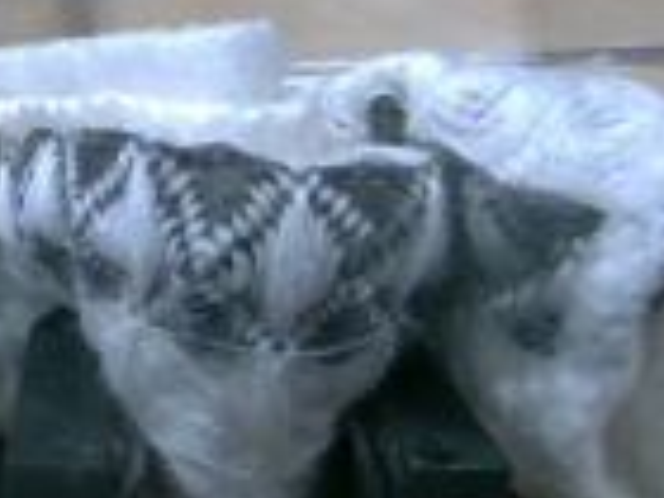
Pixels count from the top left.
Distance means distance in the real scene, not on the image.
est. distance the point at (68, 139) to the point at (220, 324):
2 cm.
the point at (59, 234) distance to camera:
8 cm.
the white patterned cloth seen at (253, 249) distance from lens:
7 cm.
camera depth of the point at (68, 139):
8 cm.
